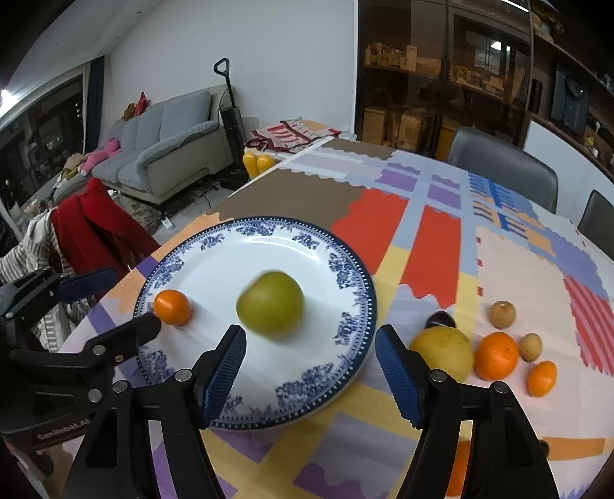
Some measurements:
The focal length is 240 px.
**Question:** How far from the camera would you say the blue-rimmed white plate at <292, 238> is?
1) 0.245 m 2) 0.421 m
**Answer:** 1

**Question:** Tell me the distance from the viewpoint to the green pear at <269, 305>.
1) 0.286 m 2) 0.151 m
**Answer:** 2

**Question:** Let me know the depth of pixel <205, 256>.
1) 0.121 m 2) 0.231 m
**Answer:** 2

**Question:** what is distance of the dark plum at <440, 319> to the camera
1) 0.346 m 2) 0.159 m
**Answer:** 2

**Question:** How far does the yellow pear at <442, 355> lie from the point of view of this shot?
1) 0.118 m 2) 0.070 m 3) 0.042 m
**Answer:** 1

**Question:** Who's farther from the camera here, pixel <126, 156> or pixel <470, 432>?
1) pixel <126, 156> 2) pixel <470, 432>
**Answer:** 1

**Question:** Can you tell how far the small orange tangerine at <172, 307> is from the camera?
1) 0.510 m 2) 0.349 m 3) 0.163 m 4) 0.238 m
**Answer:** 3

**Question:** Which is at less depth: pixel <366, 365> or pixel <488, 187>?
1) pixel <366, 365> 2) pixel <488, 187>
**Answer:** 1

